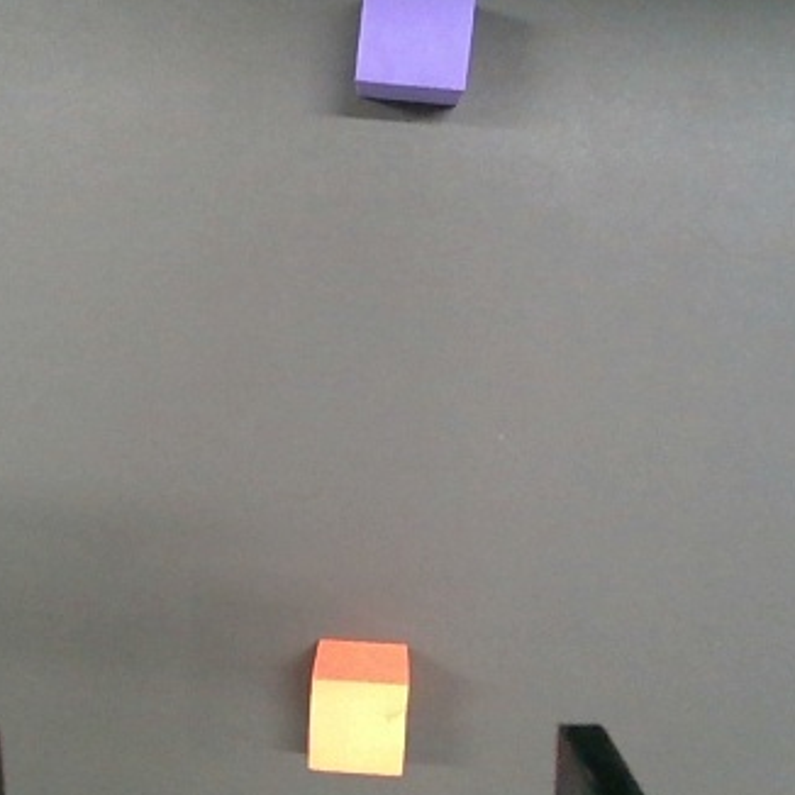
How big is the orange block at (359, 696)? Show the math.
Actual size ≈ 8.1 cm
Opposite edges: (354, 771), (363, 642)
Size in the image = √((363 - 354)² + (771 - 642)²) = 129 px
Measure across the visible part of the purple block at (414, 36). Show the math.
Actual size ≈ 5.8 cm
Opposite edges: (361, 31), (468, 42)
Size in the image = √((468 - 361)² + (42 - 31)²) = 108 px
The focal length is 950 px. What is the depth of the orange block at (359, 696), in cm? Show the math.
Distance = focal length × actual size / size in the image = 950 × 8.1 / 129 = 59.7 cm
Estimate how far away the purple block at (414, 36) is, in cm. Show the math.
Distance = focal length × actual size / size in the image = 950 × 5.8 / 108 = 51.0 cm
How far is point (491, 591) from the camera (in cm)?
62.4
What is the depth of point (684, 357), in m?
0.589
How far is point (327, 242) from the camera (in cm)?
59.1
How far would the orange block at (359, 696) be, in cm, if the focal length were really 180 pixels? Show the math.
Distance = focal length × actual size / size in the image = 180 × 8.1 / 129 = 11.3 cm
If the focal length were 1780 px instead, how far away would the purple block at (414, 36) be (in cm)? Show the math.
Distance = focal length × actual size / size in the image = 1780 × 5.8 / 108 = 95.6 cm
